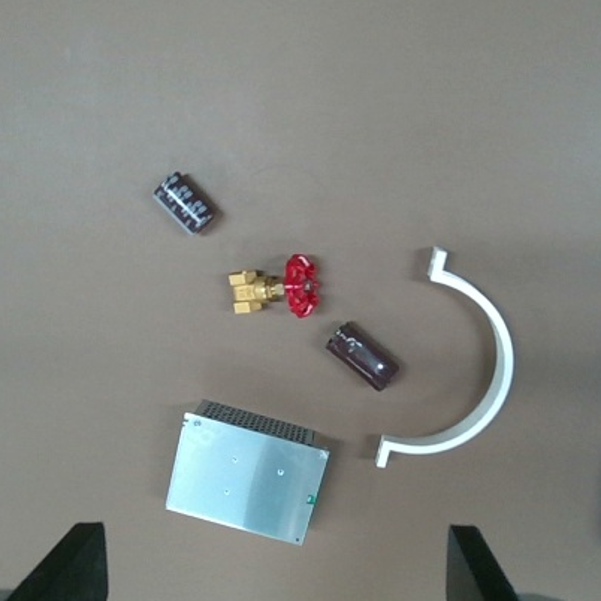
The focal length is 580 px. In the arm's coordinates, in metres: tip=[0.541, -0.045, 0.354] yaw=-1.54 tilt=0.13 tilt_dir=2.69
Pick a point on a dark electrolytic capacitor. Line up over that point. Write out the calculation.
Dark electrolytic capacitor: at (349, 344)
Where the gripper would land: (325, 325)
Offset right in the image: about 0.021 m
Offset up in the image: about -0.013 m
Image right, in the arm's axes = (cos(yaw), sin(yaw)) = (cos(-1.54), sin(-1.54)) = (0.031, -1.000)
Image up, in the arm's axes = (-sin(yaw), cos(yaw)) = (1.000, 0.031)
Move = offset right * image right + offset up * image up = 0.021 * (0.031, -1.000) + (-0.013) * (1.000, 0.031) = (-0.012, -0.021) m
Goal = tip + move = (0.541, -0.045) + (-0.012, -0.021) = (0.529, -0.066) m
Distance to move = sqrt((-0.012)^2 + (-0.021)^2) = 0.024 m
Already lined up (within 0.02 m)? 0.024 >= 0.02, so no
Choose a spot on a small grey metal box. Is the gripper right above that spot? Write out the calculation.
Small grey metal box: at (245, 473)
Where the gripper would land: (325, 325)
Offset right in the image: about -0.071 m
Offset up in the image: about -0.126 m
Image right, in the arm's axes = (cos(yaw), sin(yaw)) = (cos(-1.54), sin(-1.54)) = (0.031, -1.000)
Image up, in the arm's axes = (-sin(yaw), cos(yaw)) = (1.000, 0.031)
Move = offset right * image right + offset up * image up = -0.071 * (0.031, -1.000) + (-0.126) * (1.000, 0.031) = (-0.128, 0.067) m
Goal = tip + move = (0.541, -0.045) + (-0.128, 0.067) = (0.413, 0.022) m
Distance to move = sqrt((-0.128)^2 + 0.067^2) = 0.144 m
Lined up (within 0.02 m)? 0.144 >= 0.02, so no
